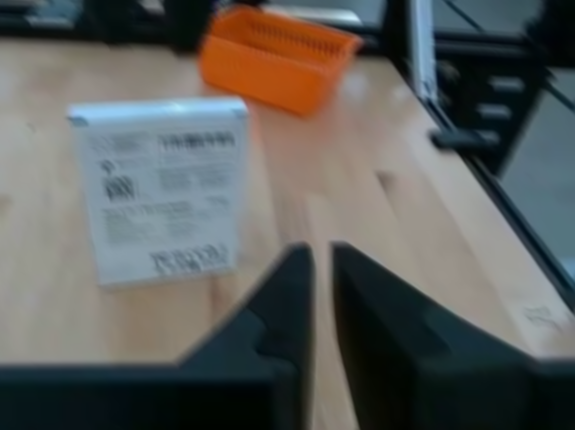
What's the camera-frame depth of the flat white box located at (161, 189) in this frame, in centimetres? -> Roughly 25.3 cm
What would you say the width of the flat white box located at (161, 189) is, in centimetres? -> Roughly 8.4 cm
